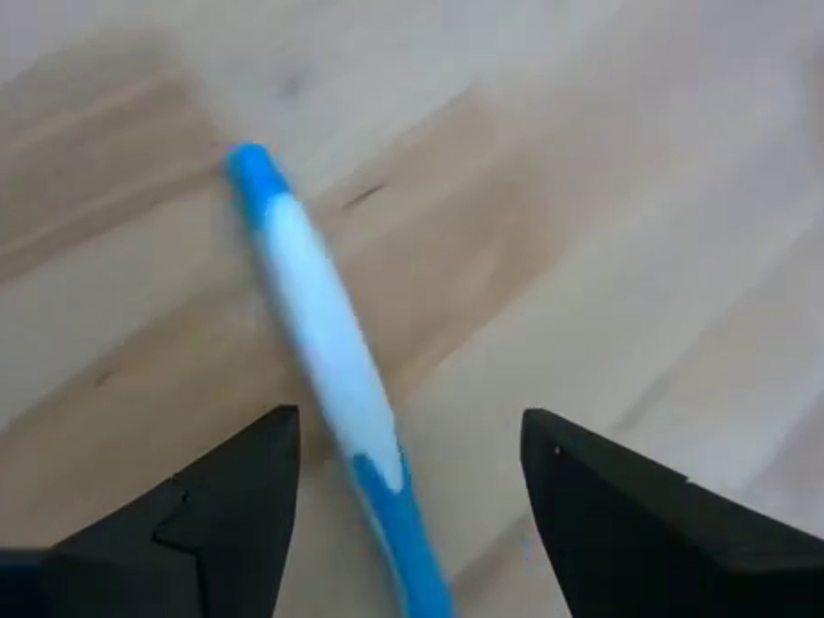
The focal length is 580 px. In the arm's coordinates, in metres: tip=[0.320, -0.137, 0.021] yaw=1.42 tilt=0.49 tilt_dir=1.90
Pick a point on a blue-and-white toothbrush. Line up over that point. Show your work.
Blue-and-white toothbrush: pixel (325, 367)
Going straight down, the gripper lands at: (391, 418)
Gap right in the picture ≈ -0.013 m
Gap up in the picture ≈ 0.011 m
Picture right, in the arm's axes = (cos(yaw), sin(yaw)) = (cos(1.42), sin(1.42)) = (0.150, 0.989)
Picture up, in the arm's axes = (-sin(yaw), cos(yaw)) = (-0.989, 0.150)
Move = gap right × picture right + gap up × picture up = -0.013 × (0.150, 0.989) + 0.011 × (-0.989, 0.150) = (-0.013, -0.011) m
New position = tip + move = (0.320, -0.137) + (-0.013, -0.011) = (0.307, -0.148) m
Distance to move = √((-0.013)² + (-0.011)²) = 0.017 m
Lined up before the move (within 0.02 m)? 0.017 < 0.02, so yes
